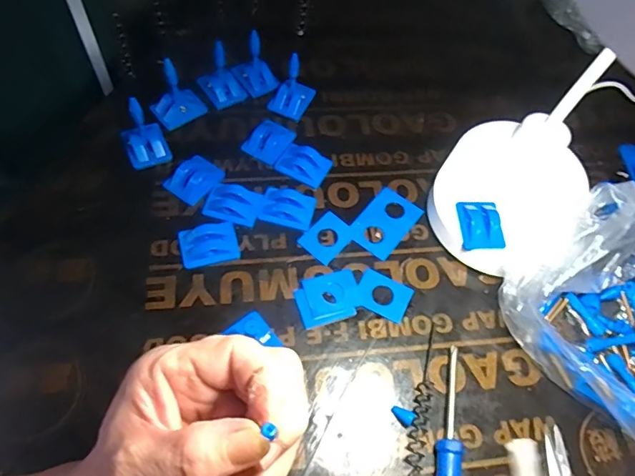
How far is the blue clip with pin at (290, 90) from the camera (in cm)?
44.5
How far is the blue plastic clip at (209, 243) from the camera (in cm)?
38.3
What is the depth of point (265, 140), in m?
0.432
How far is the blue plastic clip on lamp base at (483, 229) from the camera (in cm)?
37.9
